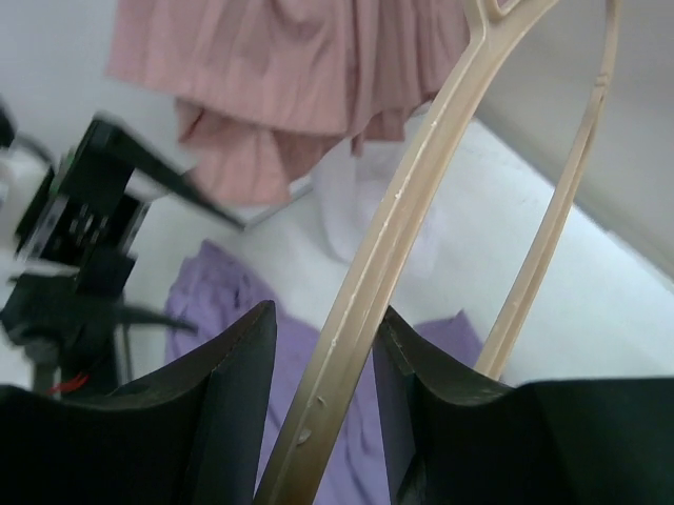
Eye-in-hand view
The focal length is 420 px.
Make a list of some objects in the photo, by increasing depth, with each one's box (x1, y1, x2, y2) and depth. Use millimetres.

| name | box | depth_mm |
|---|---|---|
| pink cloth | [108, 0, 469, 204] | 333 |
| purple cloth | [165, 241, 481, 505] | 561 |

